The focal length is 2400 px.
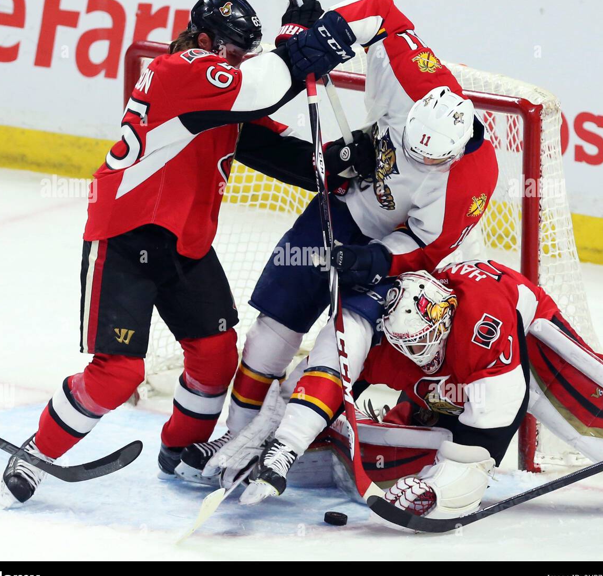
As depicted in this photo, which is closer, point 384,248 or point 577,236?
point 384,248

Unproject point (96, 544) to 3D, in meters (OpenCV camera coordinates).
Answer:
(-0.49, 0.61, 5.71)

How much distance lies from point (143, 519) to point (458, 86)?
1.39 metres

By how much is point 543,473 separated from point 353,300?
1167 mm

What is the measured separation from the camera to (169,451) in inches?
261

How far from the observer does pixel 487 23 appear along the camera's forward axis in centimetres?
1005

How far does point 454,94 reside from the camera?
5964mm

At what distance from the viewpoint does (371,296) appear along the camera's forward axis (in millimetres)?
6152

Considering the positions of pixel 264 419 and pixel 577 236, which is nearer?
pixel 264 419

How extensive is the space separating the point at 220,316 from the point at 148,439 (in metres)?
0.98

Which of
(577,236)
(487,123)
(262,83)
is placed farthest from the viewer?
(577,236)

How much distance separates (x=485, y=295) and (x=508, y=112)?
1.10 meters

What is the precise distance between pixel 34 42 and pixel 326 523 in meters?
5.52

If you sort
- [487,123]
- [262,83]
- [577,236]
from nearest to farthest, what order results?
[262,83] → [487,123] → [577,236]

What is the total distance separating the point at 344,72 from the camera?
24.4 ft

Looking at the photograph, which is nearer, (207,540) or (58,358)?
(207,540)

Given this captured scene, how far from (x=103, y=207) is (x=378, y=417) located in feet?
4.11

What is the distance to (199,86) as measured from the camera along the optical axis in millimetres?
5679

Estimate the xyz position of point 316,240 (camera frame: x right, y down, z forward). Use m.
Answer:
(0.04, -0.13, 6.49)

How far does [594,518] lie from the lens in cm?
635

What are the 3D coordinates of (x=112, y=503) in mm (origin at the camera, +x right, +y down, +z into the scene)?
(-495, 562, 6271)

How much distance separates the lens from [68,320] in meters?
8.99

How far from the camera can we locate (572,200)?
1026 cm
